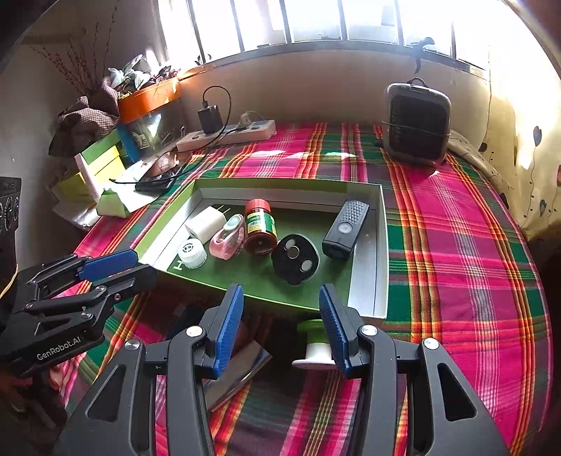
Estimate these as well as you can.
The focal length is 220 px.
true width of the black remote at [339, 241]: 25 mm
